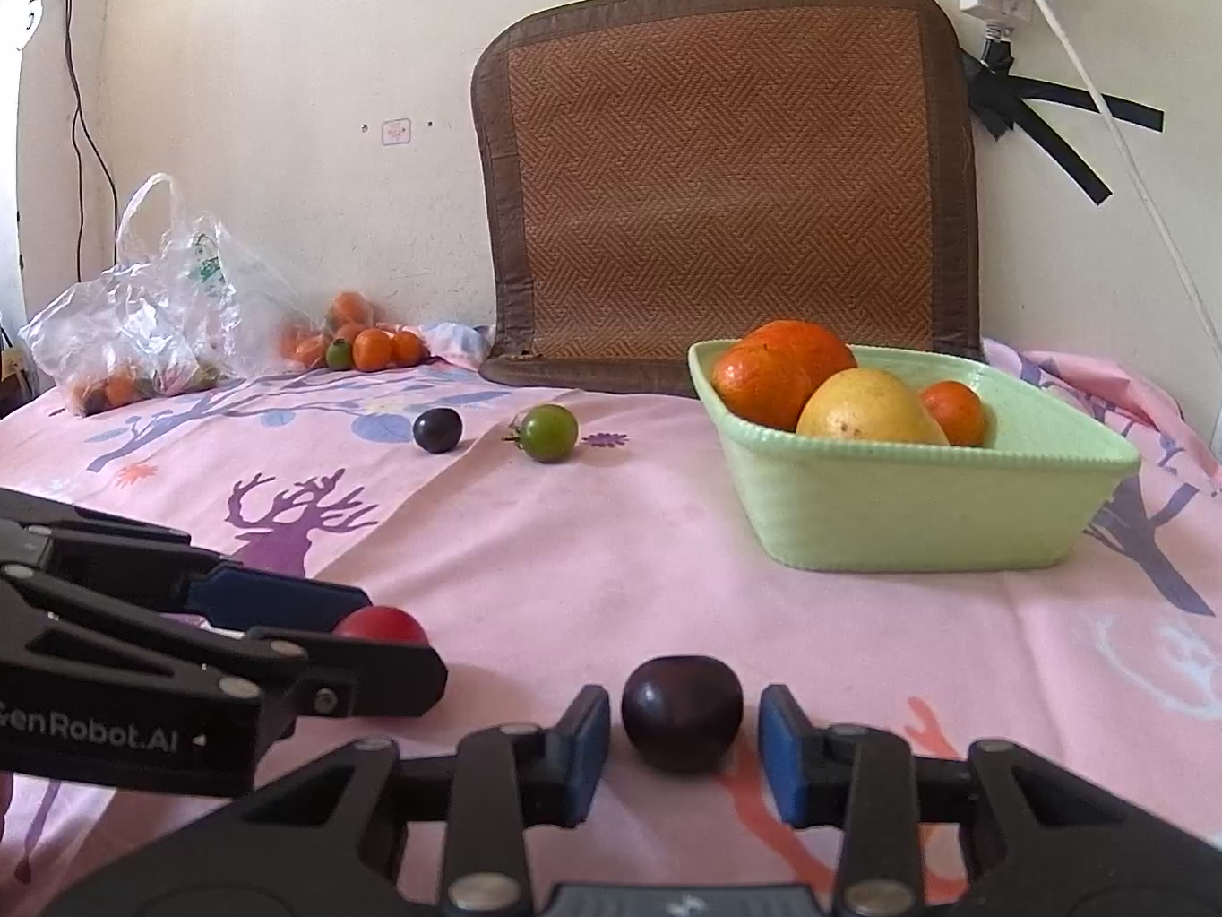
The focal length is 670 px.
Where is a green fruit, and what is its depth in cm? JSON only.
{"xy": [550, 432], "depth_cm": 31.2}
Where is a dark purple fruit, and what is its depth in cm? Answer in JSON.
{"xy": [682, 711], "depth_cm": 14.8}
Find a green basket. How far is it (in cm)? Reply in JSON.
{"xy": [917, 514], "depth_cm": 21.5}
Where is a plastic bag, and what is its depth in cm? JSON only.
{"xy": [141, 317], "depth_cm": 45.6}
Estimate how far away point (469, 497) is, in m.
0.276
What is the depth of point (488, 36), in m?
0.435
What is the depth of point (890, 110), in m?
0.391
